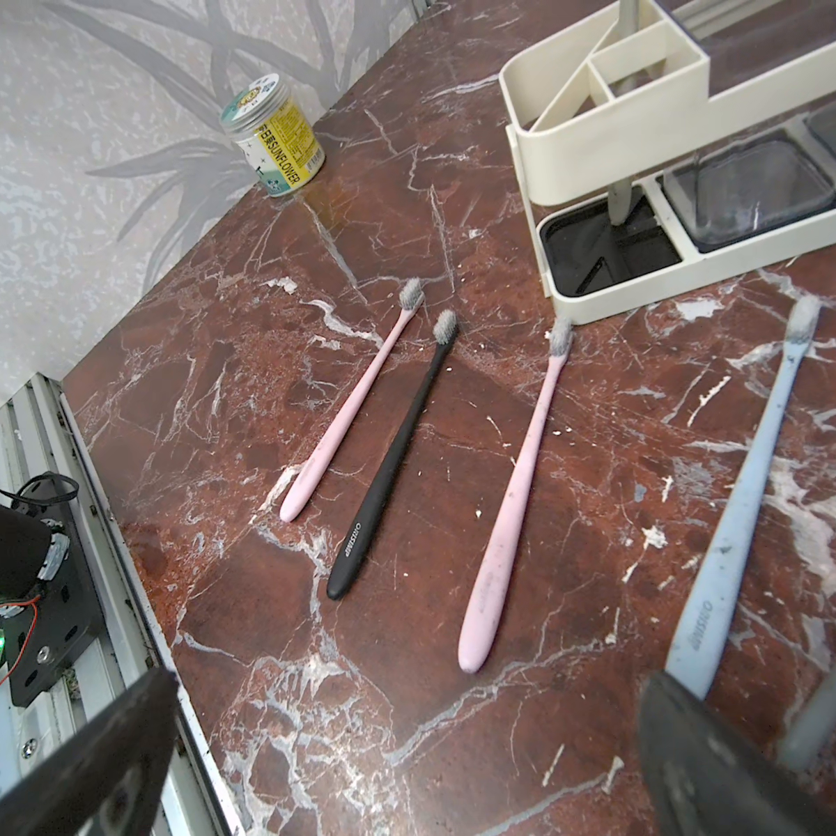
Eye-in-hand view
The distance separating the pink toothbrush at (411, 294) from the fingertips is 282mm.
